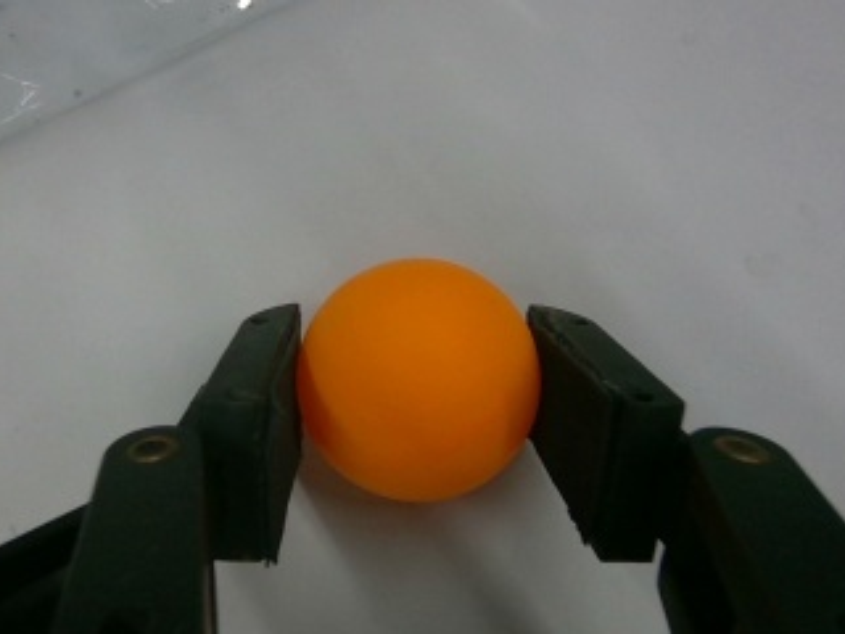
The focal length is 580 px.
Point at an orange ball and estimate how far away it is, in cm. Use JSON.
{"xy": [418, 376], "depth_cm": 7.3}
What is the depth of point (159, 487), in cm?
5.9
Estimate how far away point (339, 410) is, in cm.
7.8
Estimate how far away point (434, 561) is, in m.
0.10
